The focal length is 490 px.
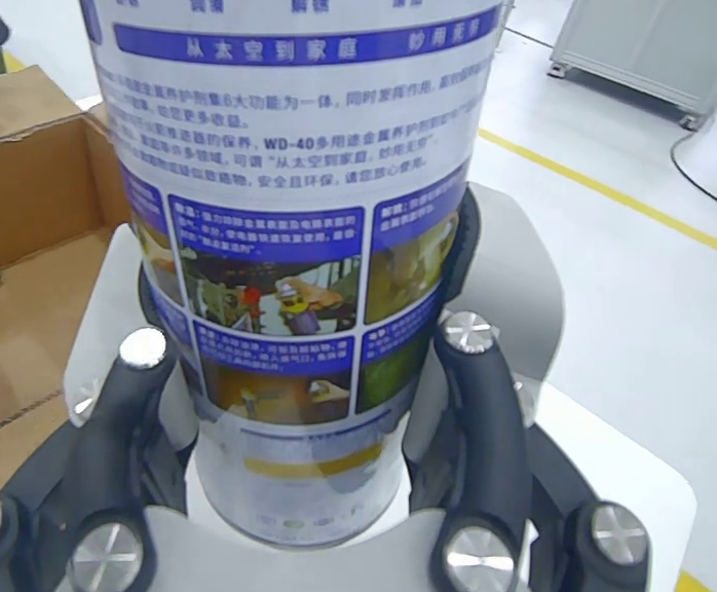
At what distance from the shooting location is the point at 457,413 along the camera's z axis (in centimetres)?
8.3

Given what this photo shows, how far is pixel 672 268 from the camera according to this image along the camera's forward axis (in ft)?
6.033

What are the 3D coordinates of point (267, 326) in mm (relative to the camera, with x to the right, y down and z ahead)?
(-15, 5, 80)

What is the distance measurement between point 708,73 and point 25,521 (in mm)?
3494

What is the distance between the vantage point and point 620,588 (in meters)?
0.072

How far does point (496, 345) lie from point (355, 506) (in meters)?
0.059

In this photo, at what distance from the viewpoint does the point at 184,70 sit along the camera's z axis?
5.5 cm

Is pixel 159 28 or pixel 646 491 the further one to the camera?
pixel 646 491

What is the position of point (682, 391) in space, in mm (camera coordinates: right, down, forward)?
(885, 261, 1435)

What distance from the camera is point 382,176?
0.067 m

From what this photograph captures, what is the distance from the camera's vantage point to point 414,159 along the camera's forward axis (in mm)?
69

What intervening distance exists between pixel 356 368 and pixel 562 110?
9.980 feet

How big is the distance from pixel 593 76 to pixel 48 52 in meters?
3.272

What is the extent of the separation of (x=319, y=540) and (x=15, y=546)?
2.90 inches

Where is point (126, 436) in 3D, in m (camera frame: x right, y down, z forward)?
(-0.035, 0.021, 0.074)

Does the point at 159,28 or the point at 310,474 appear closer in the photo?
the point at 159,28

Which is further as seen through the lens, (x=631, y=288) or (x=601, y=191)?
(x=601, y=191)

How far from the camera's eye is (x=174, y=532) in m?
0.063

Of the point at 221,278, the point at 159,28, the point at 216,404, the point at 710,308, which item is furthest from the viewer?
the point at 710,308

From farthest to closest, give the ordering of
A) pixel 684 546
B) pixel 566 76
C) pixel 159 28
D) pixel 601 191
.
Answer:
pixel 566 76 → pixel 601 191 → pixel 684 546 → pixel 159 28

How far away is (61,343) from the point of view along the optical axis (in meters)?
0.465

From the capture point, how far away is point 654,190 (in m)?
2.245

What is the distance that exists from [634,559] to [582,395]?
1.423m
